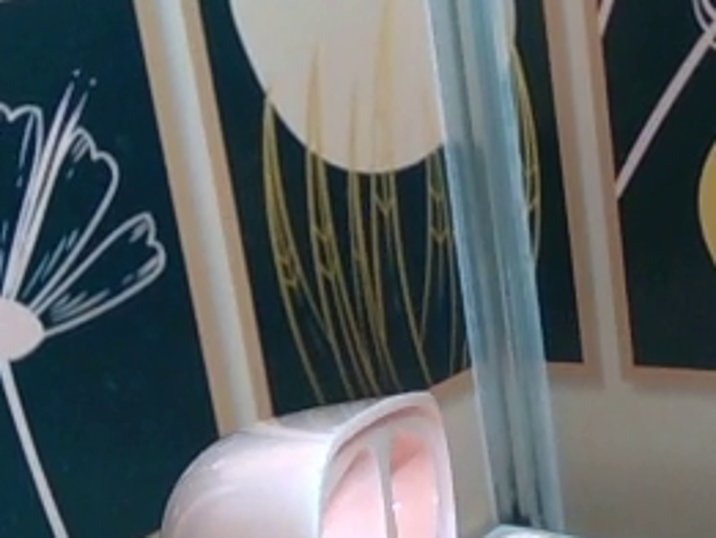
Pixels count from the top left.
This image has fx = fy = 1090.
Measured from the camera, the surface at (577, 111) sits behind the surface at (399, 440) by 68.6 centimetres.
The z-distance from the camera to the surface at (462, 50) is 79.8 centimetres.
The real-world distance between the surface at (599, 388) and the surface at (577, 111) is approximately 21.0 centimetres.
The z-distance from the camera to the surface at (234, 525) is 7.0 centimetres.
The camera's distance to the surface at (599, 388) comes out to 81.3 centimetres.
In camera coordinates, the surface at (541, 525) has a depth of 85.6 centimetres.
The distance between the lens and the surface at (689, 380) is 76.1 centimetres.
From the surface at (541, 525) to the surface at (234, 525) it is 82.4 centimetres.
